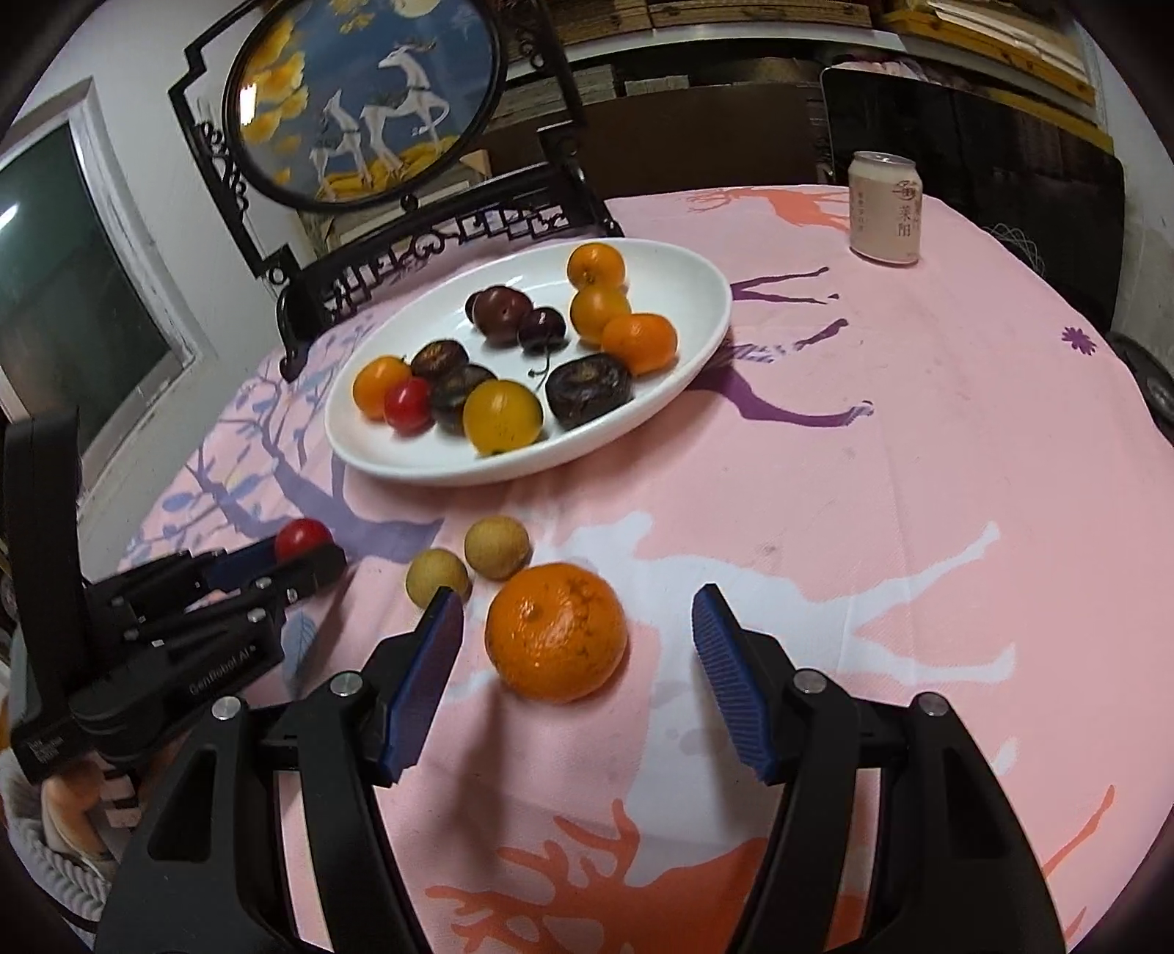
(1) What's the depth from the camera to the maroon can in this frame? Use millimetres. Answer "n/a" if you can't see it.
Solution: n/a
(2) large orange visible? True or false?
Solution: True
